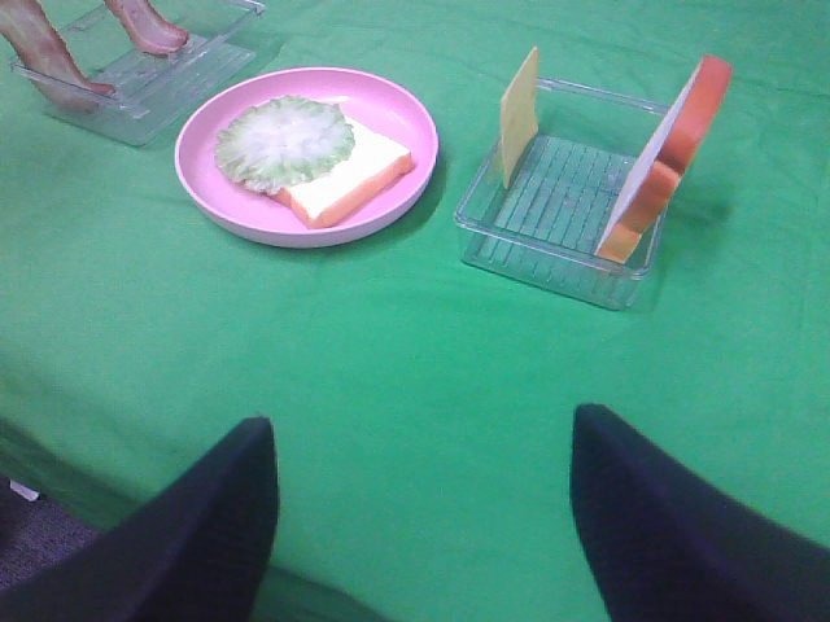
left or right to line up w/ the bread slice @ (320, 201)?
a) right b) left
b

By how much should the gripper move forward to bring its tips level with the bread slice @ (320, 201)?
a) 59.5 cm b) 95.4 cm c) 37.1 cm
c

